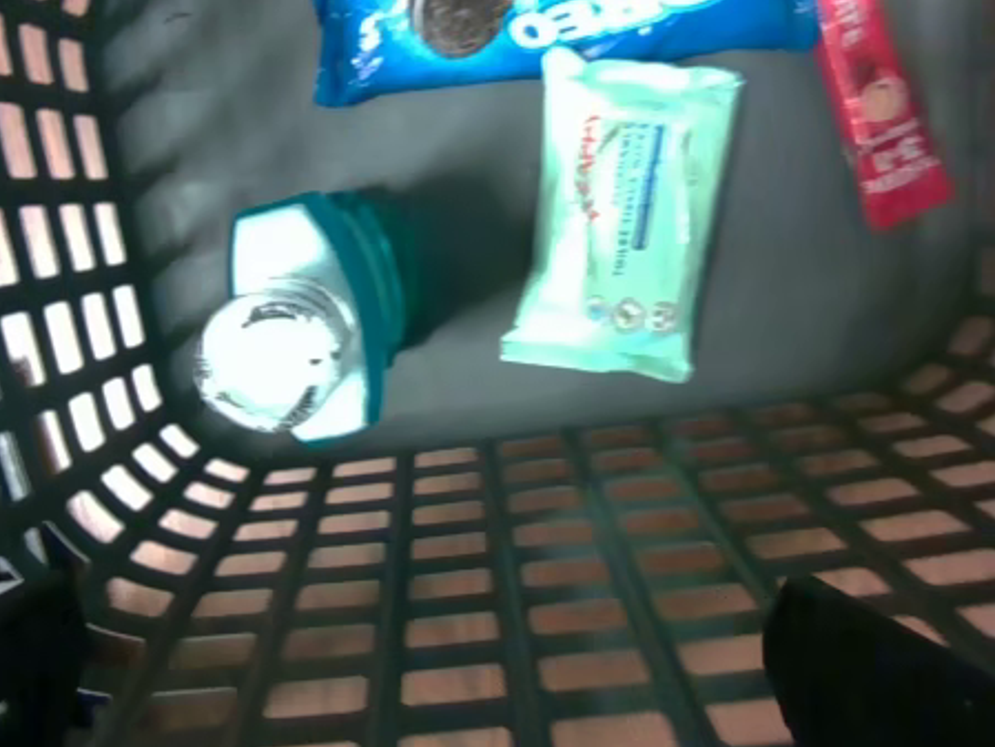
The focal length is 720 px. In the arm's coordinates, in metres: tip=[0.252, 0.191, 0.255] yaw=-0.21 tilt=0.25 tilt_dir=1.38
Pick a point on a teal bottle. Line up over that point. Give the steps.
Teal bottle: at (304, 326)
Where the gripper would land: (419, 330)
Error right in the image ≈ -0.028 m
Error up in the image ≈ 0.024 m
Image right, in the arm's axes = (cos(yaw), sin(yaw)) = (cos(-0.21), sin(-0.21)) = (0.978, -0.208)
Image up, in the arm's axes = (-sin(yaw), cos(yaw)) = (0.208, 0.978)
Move = error right * image right + error up * image up = -0.028 * (0.978, -0.208) + 0.024 * (0.208, 0.978) = (-0.022, 0.029) m
Goal = tip + move = (0.252, 0.191) + (-0.022, 0.029) = (0.230, 0.220) m
Distance to move = sqrt((-0.022)^2 + 0.029^2) = 0.036 m
Lined up before moving (within 0.02 m)? 0.036 >= 0.02, so no
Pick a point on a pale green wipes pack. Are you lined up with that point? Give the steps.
Pale green wipes pack: at (619, 216)
Where the gripper would land: (419, 330)
Error right in the image ≈ 0.081 m
Error up in the image ≈ 0.052 m
Image right, in the arm's axes = (cos(yaw), sin(yaw)) = (cos(-0.21), sin(-0.21)) = (0.978, -0.208)
Image up, in the arm's axes = (-sin(yaw), cos(yaw)) = (0.208, 0.978)
Move = error right * image right + error up * image up = 0.081 * (0.978, -0.208) + 0.052 * (0.208, 0.978) = (0.090, 0.034) m
Goal = tip + move = (0.252, 0.191) + (0.090, 0.034) = (0.342, 0.225) m
Distance to move = sqrt(0.090^2 + 0.034^2) = 0.096 m
Lined up (within 0.02 m)? 0.096 >= 0.02, so no
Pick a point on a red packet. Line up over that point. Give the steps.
Red packet: at (880, 105)
Where the gripper would land: (419, 330)
Error right in the image ≈ 0.191 m
Error up in the image ≈ 0.099 m
Image right, in the arm's axes = (cos(yaw), sin(yaw)) = (cos(-0.21), sin(-0.21)) = (0.978, -0.208)
Image up, in the arm's axes = (-sin(yaw), cos(yaw)) = (0.208, 0.978)
Move = error right * image right + error up * image up = 0.191 * (0.978, -0.208) + 0.099 * (0.208, 0.978) = (0.207, 0.057) m
Goal = tip + move = (0.252, 0.191) + (0.207, 0.057) = (0.459, 0.248) m
Distance to move = sqrt(0.207^2 + 0.057^2) = 0.215 m
Lined up before moving (within 0.02 m)? 0.215 >= 0.02, so no
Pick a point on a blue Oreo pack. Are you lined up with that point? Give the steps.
Blue Oreo pack: at (559, 16)
Where the gripper would land: (419, 330)
Error right in the image ≈ 0.054 m
Error up in the image ≈ 0.128 m
Image right, in the arm's axes = (cos(yaw), sin(yaw)) = (cos(-0.21), sin(-0.21)) = (0.978, -0.208)
Image up, in the arm's axes = (-sin(yaw), cos(yaw)) = (0.208, 0.978)
Move = error right * image right + error up * image up = 0.054 * (0.978, -0.208) + 0.128 * (0.208, 0.978) = (0.079, 0.114) m
Goal = tip + move = (0.252, 0.191) + (0.079, 0.114) = (0.331, 0.305) m
Distance to move = sqrt(0.079^2 + 0.114^2) = 0.139 m
Lined up (within 0.02 m)? 0.139 >= 0.02, so no
